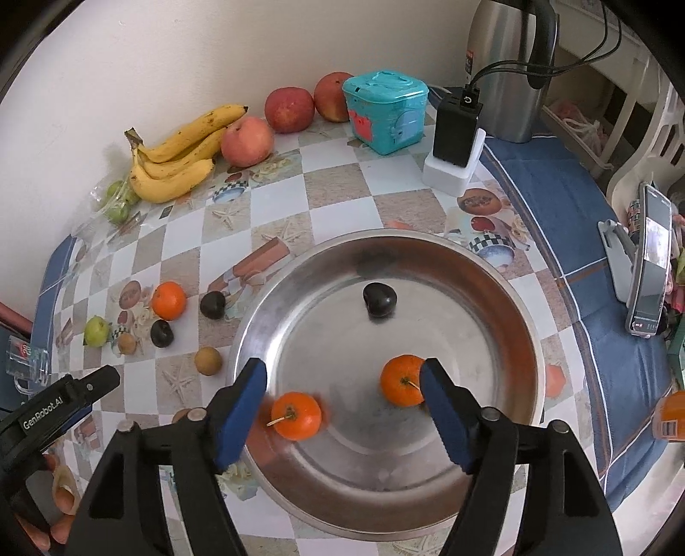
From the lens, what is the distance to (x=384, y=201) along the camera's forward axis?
0.256 meters

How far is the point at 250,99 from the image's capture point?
33.2cm

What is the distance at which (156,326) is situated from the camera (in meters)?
0.220

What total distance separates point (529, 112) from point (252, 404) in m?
0.454

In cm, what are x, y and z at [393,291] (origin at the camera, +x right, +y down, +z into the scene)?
(4.1, -0.2, 20.3)

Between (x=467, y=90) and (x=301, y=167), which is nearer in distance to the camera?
(x=467, y=90)

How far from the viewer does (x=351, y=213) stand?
0.254 meters

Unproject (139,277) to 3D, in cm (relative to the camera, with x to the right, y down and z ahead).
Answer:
(-27.2, -2.3, 27.7)

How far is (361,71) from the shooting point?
31.9 centimetres

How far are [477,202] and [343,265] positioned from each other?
16.4cm

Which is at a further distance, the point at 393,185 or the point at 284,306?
the point at 393,185

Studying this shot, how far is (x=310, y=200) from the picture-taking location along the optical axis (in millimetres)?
269

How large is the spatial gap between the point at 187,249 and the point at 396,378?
270mm

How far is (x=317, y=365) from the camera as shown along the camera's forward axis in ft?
0.675

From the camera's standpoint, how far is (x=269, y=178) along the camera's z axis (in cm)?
29.5

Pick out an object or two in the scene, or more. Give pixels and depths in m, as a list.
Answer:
- round steel bowl (492, 282): 0.178 m

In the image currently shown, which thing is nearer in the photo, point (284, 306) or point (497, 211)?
point (284, 306)

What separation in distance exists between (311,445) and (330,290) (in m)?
0.129
